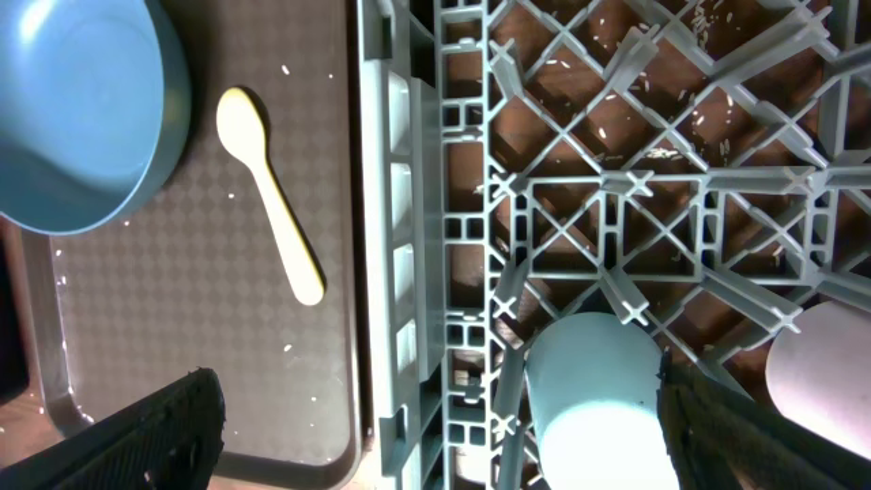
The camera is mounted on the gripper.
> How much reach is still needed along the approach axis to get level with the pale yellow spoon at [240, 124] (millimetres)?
Roughly 239 millimetres.
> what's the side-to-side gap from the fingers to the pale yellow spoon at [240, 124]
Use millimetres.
Left by 134 millimetres.
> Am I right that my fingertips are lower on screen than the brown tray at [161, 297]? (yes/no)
Yes.
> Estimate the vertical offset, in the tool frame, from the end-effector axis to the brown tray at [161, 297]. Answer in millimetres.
Down by 113 millimetres.
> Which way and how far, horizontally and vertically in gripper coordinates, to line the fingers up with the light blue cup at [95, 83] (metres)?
Left by 0.258 metres and up by 0.043 metres.
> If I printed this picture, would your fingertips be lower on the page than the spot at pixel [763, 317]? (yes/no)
Yes.
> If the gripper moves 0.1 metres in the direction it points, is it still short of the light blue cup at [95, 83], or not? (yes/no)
Yes.
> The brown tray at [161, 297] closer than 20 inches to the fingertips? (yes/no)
Yes.
